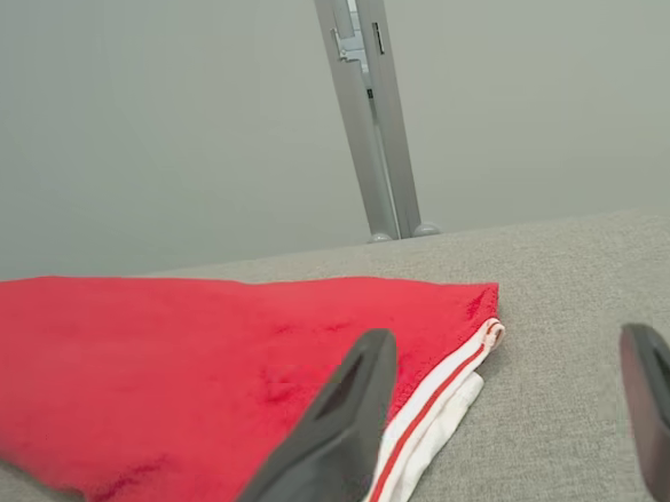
Between the garment at [134, 382] and the spot at pixel [600, 186], how much farther out is the latter? Answer in cm. Answer: 43.1
What is the true 3D distance from the garment at [134, 382] to the spot at pixel [526, 217]? Answer in cm. Answer: 60.7
Please estimate how far the spot at pixel [365, 215] lies from the spot at pixel [391, 70]. Answer in cm. Answer: 19.6
Work out how far the spot at pixel [365, 215] is from the camera's viewpoint. Answer in cm. Answer: 81.3
From this vantage point, how far off is the spot at pixel [422, 369]? Answer in cm. Answer: 27.9
How far would I have to move to get from the spot at pixel [600, 186] to the spot at pixel [597, 22] in a straight line? Answer in cm. Answer: 21.6
